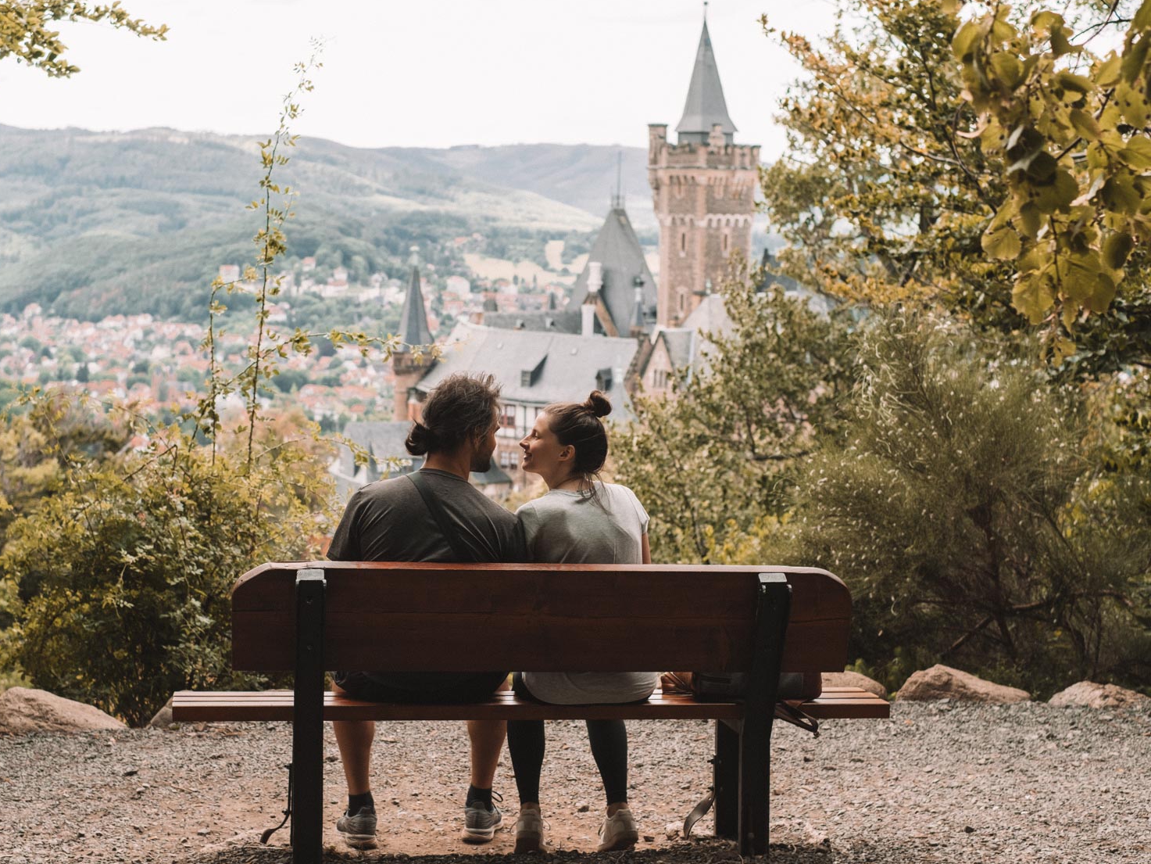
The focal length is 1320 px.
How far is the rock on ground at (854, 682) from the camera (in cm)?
659.0
